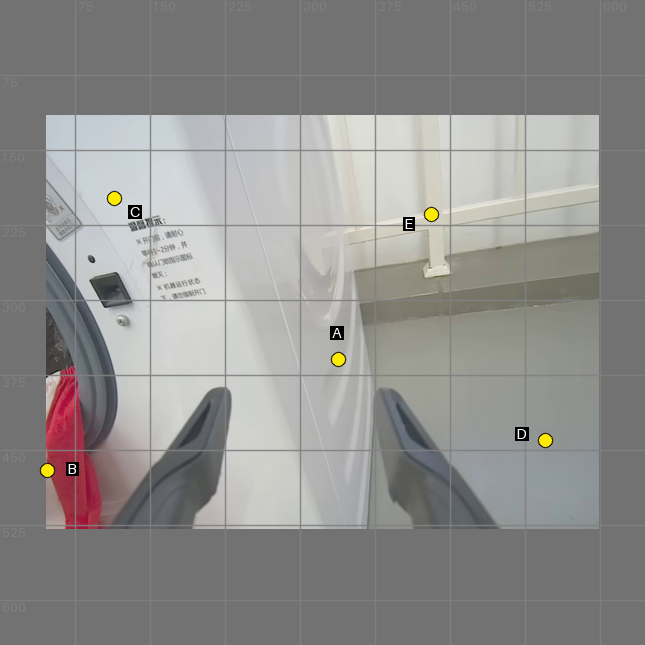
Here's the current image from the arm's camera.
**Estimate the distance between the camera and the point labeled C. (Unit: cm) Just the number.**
17.9

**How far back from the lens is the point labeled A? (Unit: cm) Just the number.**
43.8

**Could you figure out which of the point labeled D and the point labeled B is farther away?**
point labeled D

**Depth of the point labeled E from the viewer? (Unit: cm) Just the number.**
98.0

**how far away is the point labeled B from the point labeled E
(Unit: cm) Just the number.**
96.0

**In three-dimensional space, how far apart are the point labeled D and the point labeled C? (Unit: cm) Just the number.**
70.2

